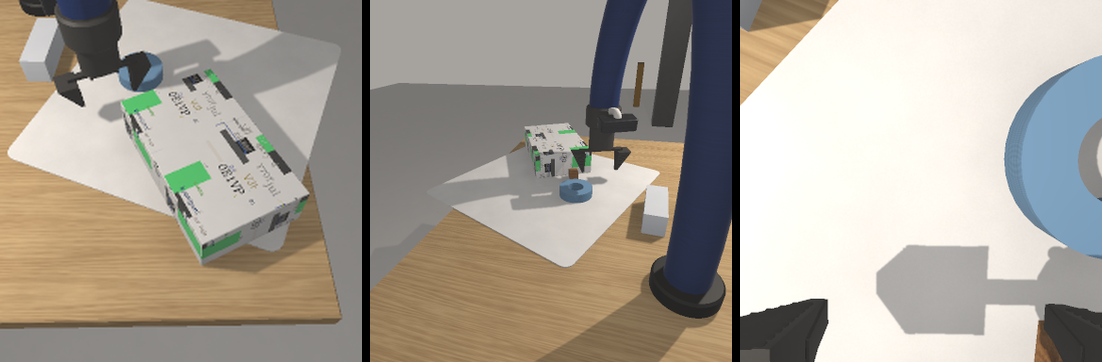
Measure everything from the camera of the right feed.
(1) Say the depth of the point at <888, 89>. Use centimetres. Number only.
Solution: 13.3
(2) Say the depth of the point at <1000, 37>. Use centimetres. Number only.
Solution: 13.4
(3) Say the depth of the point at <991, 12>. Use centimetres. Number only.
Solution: 13.2
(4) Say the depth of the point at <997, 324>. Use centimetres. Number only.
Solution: 14.5
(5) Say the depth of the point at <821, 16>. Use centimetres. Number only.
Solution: 13.0
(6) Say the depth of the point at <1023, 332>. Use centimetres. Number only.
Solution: 14.6
